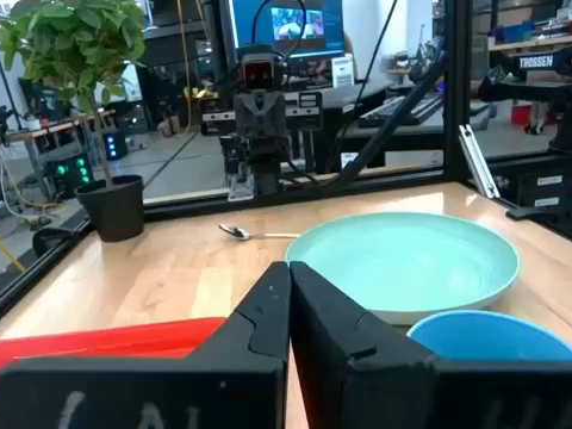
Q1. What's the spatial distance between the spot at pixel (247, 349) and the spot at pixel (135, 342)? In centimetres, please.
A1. 36.4 cm

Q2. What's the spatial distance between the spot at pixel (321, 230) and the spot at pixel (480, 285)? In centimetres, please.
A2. 21.2 cm

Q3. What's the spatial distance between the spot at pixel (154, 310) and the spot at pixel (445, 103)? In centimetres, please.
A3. 62.8 cm

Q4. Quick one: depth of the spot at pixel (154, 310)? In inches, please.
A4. 17.8 in

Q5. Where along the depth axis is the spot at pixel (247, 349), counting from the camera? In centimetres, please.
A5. 6.0 cm

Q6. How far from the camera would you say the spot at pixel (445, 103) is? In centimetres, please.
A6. 74.5 cm

